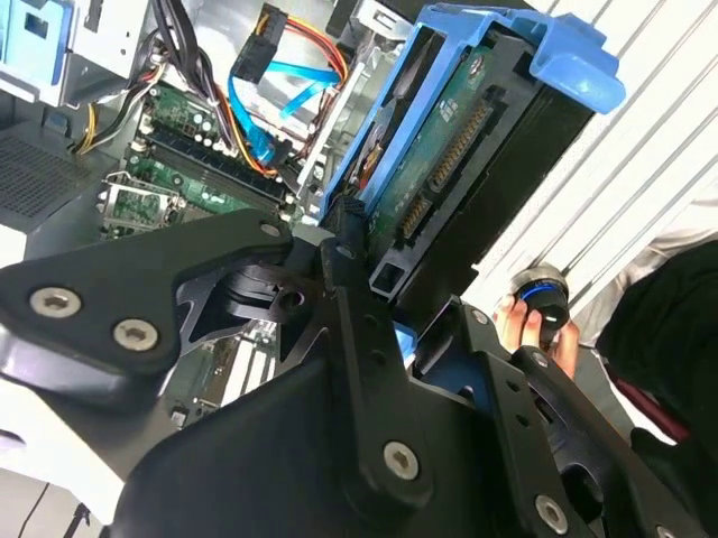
1. camera to the spot at pixel column 460, row 68 distance pls
Roughly 12 centimeters.
2. Check whether the distance from the camera to the spot at pixel column 674, row 319 is below 30 centimeters.
No.
3. Would you say the spot at pixel column 608, row 498 is behind the spot at pixel column 423, row 198, depth-wise, from the camera's view?
No.
4. The spot at pixel column 682, row 402 vs the spot at pixel column 461, row 483, which is nearer the lens?
The spot at pixel column 461, row 483.
5. From the camera, how far is the spot at pixel column 370, row 504?
Roughly 6 centimeters.
6. How far are the spot at pixel column 461, row 483 and the spot at pixel column 674, row 319 from each other?
Roughly 82 centimeters.
7. How far is the spot at pixel column 423, row 198 located from the spot at pixel column 370, row 504?
Roughly 8 centimeters.
8. Kindly provide the distance between the spot at pixel column 460, row 68 and the spot at pixel column 608, row 498.
Roughly 11 centimeters.
